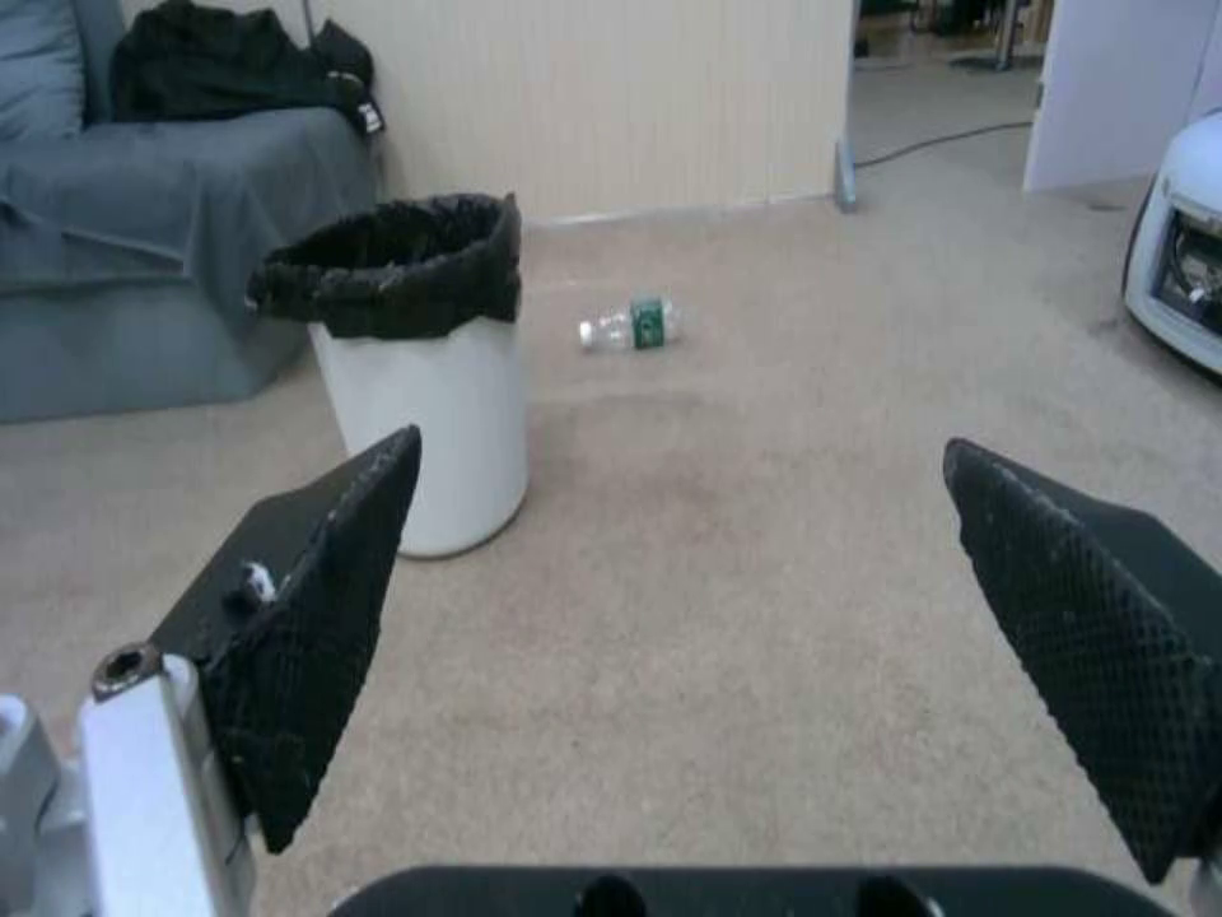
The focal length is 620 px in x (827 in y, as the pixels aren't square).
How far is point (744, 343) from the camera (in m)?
1.012
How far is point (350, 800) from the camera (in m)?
0.475
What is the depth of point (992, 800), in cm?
43.4
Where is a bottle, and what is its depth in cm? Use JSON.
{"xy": [642, 326], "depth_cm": 102.3}
